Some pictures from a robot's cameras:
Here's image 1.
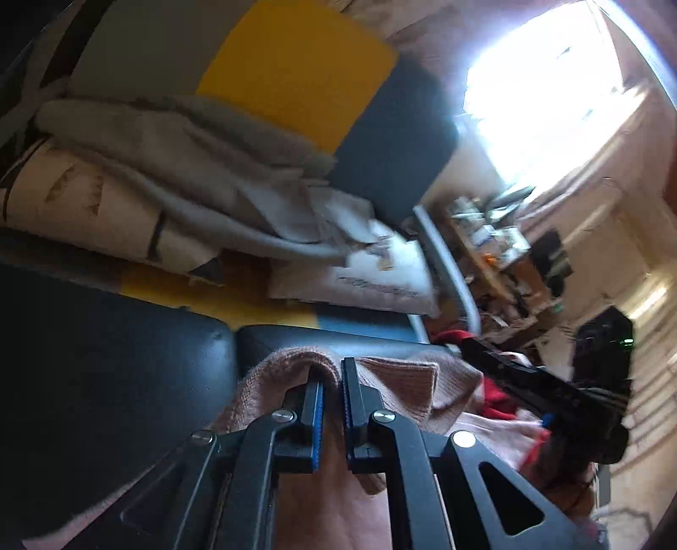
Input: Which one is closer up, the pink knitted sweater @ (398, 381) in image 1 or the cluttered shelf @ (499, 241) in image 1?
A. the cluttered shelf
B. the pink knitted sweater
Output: B
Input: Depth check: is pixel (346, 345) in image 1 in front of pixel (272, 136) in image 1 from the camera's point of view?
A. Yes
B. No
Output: A
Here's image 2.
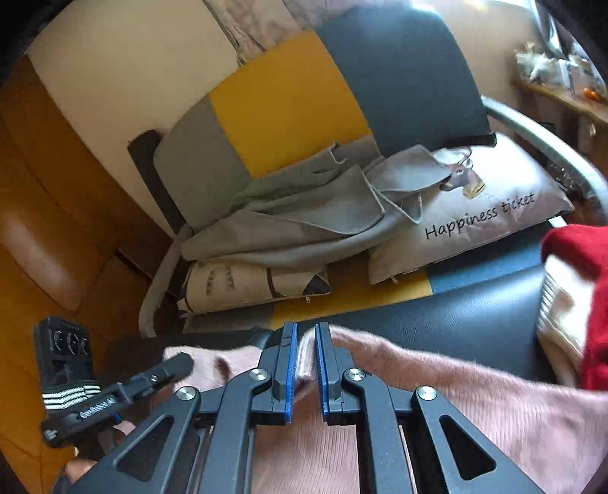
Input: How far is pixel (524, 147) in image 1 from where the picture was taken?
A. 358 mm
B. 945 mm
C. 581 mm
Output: B
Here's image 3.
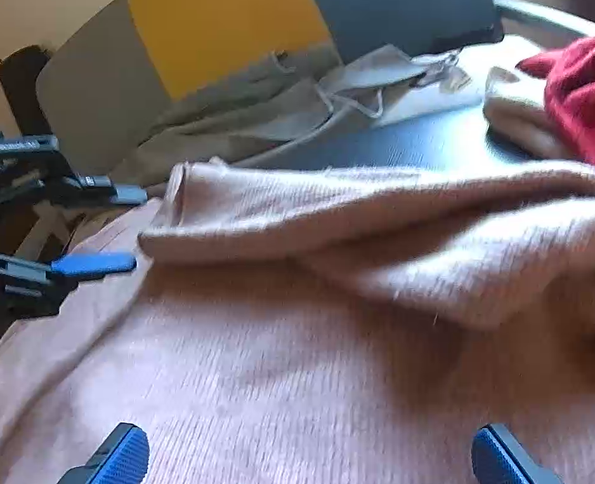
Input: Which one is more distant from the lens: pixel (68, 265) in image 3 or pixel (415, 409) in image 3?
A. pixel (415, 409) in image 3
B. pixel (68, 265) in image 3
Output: B
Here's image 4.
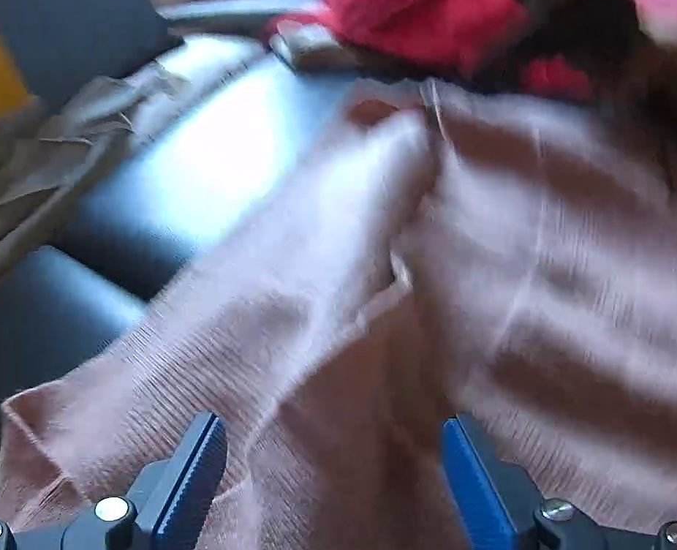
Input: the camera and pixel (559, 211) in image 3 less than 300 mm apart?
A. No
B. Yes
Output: B
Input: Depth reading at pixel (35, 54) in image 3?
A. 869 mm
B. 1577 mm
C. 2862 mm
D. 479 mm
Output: A
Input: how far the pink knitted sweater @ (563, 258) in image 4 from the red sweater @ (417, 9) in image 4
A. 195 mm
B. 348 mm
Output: B
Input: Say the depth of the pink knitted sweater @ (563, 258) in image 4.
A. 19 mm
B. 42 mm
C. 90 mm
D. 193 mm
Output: D
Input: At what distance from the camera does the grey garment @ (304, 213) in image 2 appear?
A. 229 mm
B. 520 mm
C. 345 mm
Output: B
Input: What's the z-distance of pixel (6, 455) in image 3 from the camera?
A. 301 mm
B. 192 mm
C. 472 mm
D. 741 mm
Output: B
